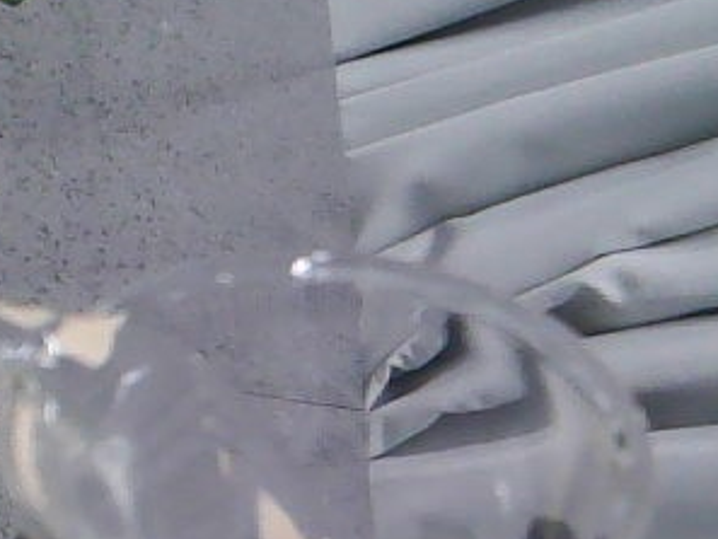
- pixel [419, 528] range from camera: 142 mm
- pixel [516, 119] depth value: 627 mm
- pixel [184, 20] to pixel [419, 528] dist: 409 mm
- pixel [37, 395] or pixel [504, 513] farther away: Pixel [504, 513]
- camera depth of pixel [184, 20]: 517 mm
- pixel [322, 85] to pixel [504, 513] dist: 537 mm
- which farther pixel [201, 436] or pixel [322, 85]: Pixel [322, 85]
